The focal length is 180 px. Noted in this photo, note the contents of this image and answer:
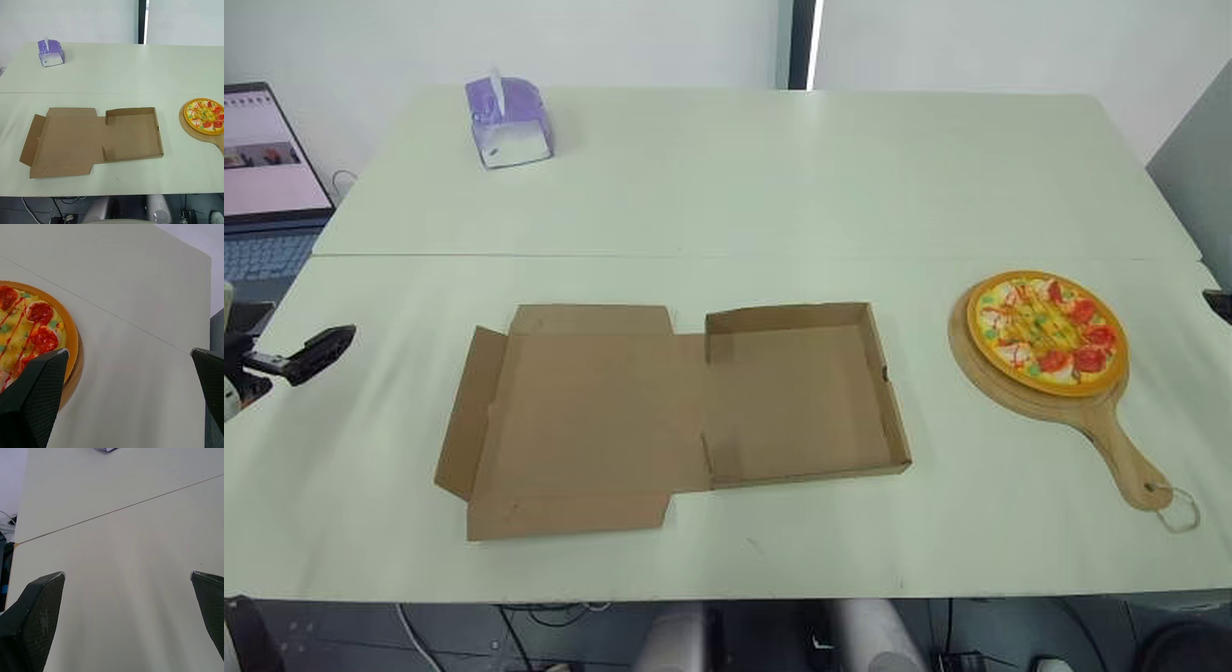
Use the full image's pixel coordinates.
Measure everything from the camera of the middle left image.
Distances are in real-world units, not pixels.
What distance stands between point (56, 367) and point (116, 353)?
0.187 meters

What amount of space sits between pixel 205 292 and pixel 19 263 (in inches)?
16.15

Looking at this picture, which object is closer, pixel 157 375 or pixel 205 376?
pixel 205 376

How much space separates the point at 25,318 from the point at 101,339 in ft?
0.348

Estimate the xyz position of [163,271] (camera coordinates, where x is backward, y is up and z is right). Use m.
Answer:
(-0.430, 0.155, 0.122)

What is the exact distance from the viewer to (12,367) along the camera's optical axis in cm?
18.7

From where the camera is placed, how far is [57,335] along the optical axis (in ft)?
0.707

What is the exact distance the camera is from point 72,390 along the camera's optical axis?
214 millimetres

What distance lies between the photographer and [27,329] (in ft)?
0.700

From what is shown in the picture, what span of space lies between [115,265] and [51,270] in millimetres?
134

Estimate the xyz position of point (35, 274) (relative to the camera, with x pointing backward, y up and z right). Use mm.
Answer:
(-298, 100, -125)

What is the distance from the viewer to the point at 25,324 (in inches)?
8.53

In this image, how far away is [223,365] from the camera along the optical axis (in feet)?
0.235

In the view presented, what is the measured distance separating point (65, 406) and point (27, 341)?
8.6cm

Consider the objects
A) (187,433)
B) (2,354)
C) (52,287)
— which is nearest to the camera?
(2,354)

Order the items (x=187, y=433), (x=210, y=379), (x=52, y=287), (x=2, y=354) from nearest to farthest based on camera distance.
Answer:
(x=210, y=379)
(x=2, y=354)
(x=187, y=433)
(x=52, y=287)

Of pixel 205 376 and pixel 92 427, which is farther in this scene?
pixel 92 427

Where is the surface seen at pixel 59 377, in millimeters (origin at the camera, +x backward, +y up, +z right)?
(-89, -20, -25)

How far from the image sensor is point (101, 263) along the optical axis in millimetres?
368

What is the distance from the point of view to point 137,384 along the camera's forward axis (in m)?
0.253

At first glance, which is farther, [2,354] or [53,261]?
[53,261]

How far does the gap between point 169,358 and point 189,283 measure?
24.2 centimetres

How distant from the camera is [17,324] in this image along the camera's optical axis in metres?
0.214
